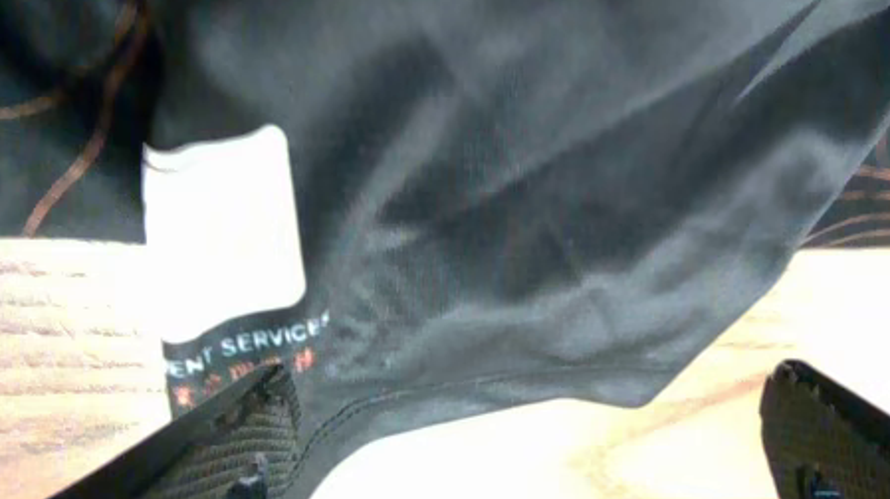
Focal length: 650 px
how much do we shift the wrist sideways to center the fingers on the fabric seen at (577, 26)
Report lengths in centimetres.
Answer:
right 1.1
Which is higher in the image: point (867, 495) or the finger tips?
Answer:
the finger tips
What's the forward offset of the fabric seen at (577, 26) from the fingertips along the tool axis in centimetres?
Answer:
7.3
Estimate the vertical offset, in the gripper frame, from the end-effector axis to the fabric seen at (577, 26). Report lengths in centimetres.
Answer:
up 3.7
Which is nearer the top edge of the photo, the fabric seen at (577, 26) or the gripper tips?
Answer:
the fabric seen at (577, 26)
